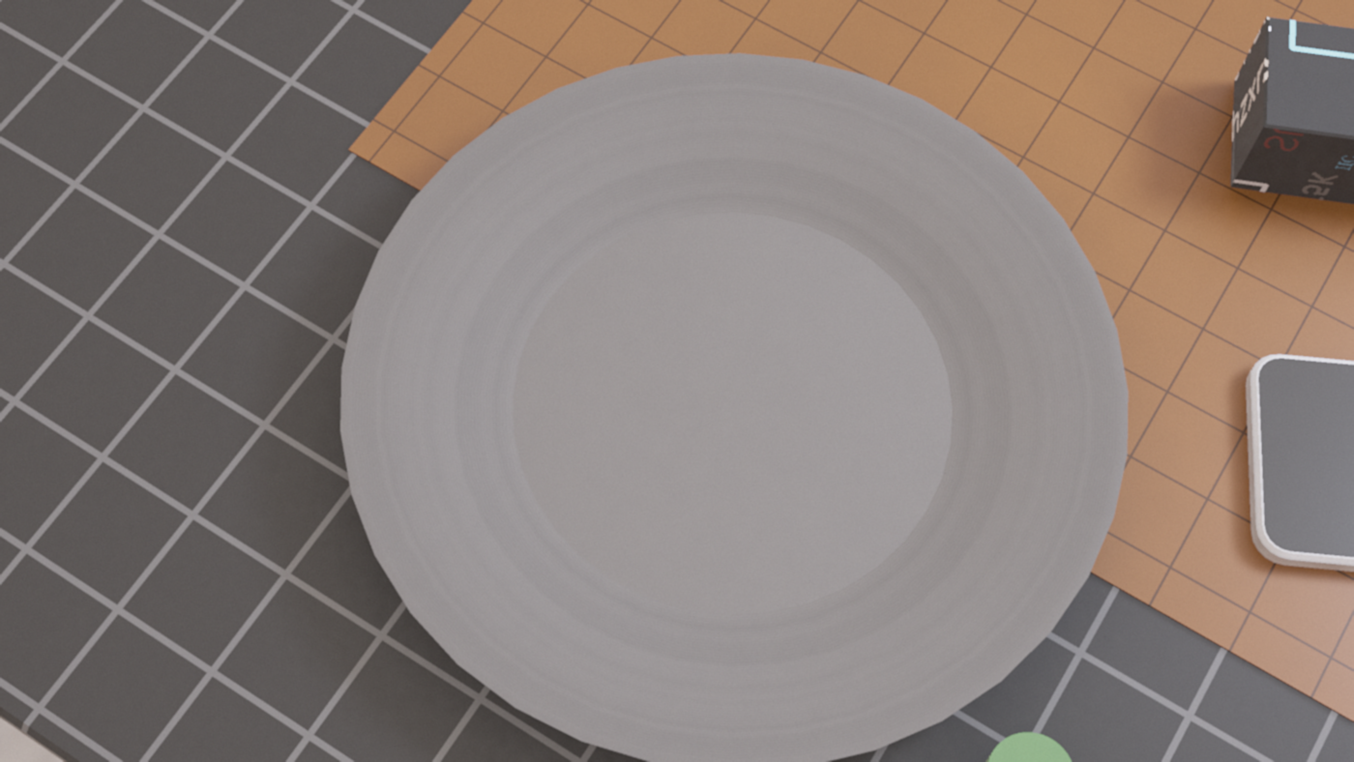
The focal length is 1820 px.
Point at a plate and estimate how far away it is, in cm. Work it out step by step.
Location: (734, 411)
Edges: (341, 407), (1127, 407)
Apparent size = 1127 − 341 = 786 px
Real size ≈ 23.8 cm
Distance = focal length × real size ÷ apparent size = 1820 × 23.8 ÷ 786 = 55.1 cm
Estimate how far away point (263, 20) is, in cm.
63.8
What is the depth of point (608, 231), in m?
0.596
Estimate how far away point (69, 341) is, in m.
0.585
